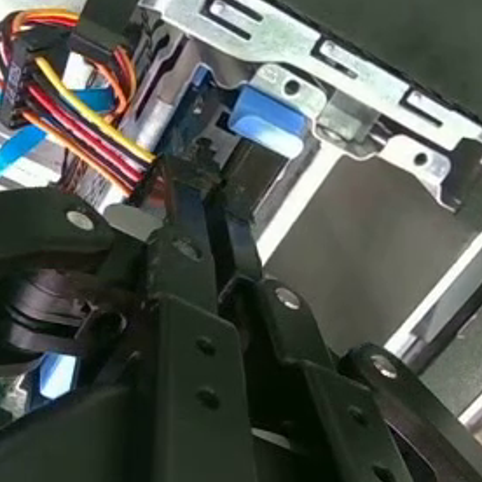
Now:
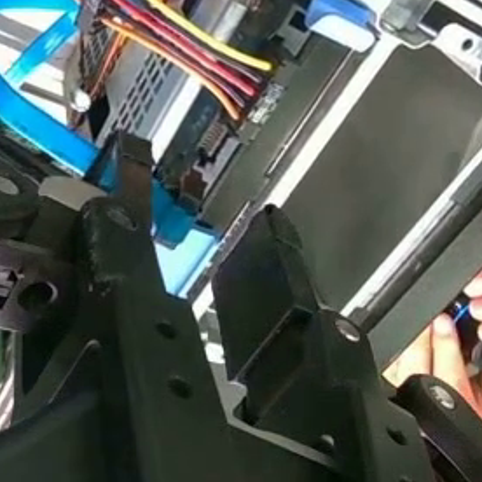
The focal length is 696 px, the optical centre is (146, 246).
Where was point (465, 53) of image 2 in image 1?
[419, 168]
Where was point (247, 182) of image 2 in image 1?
hidden
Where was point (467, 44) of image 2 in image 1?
[420, 159]
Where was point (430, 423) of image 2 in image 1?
on the gripper
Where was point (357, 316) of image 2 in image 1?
hidden
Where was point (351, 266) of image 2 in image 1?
hidden
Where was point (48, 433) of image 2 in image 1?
on the gripper
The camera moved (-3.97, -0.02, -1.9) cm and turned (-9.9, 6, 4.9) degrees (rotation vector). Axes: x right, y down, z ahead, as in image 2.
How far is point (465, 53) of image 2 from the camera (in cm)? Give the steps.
Same point in image 1: (419, 168)
Lens distortion: small
Corrected for the turn = (419, 168) rotated by (9.9, -6, -4.9) degrees = (334, 27)
Shift in x = 334 - 465 = -131 px
Pixels from centre = 334 - 146 = 188 px
Depth = (focal length * move right - pixels from centre * move ahead) / shift = (696 * (-3.97) - 188 * (-1.9)) / (-131) = (-2763.12 - (-357.2)) / (-131) = -2405.92 / (-131) = 18.4 cm
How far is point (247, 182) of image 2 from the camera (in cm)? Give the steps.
Same point in image 1: hidden, so can't triangulate
Depth by eye ~ 20.3 cm
